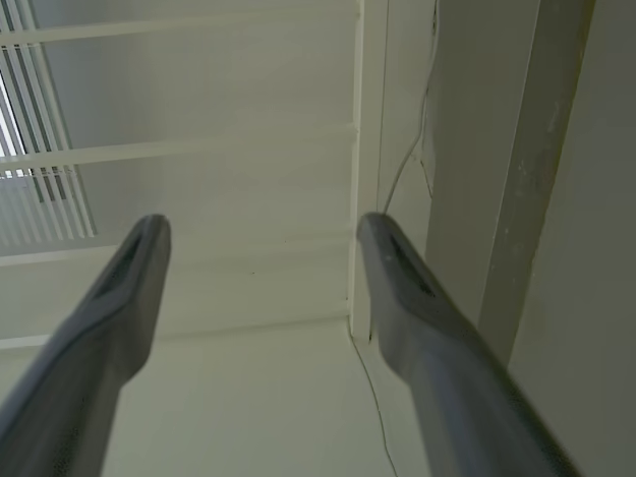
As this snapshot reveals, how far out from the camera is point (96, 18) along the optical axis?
2.770 feet

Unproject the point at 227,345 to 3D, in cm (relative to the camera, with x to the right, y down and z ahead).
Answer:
(-18.5, 21.8, 102.1)

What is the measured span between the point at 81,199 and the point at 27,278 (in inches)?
8.38

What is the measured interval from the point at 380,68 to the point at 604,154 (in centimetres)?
31.3

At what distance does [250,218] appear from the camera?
1.090 m

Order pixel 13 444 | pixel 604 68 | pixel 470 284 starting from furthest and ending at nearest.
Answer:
pixel 470 284 > pixel 604 68 > pixel 13 444

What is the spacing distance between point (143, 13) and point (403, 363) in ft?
3.115

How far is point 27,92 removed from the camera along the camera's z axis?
759 millimetres

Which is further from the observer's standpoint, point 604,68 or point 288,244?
point 288,244

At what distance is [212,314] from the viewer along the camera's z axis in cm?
100.4

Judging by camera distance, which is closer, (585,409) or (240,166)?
(585,409)

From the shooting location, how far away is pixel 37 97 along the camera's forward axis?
76.6 cm

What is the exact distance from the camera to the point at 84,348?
7.1 cm

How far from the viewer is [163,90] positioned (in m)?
0.946

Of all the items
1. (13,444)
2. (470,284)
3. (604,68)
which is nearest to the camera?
(13,444)

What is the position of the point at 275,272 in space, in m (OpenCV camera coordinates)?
(-0.092, 0.071, 1.063)

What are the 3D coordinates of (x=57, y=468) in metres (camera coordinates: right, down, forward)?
(-0.031, 0.028, 0.059)

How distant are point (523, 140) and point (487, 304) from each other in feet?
0.963

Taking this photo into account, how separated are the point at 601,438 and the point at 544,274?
233 mm

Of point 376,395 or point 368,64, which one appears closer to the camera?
point 368,64

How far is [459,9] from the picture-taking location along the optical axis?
793 millimetres

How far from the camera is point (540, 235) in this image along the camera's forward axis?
0.811 meters

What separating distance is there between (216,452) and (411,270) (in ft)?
3.275
